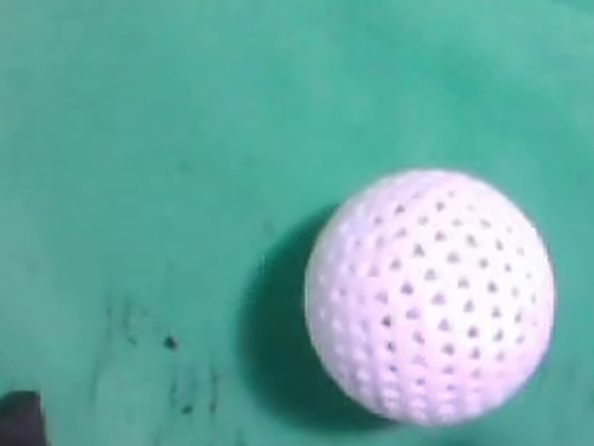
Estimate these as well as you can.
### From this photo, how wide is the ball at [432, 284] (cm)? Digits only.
3.8

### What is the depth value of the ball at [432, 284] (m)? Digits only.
0.145

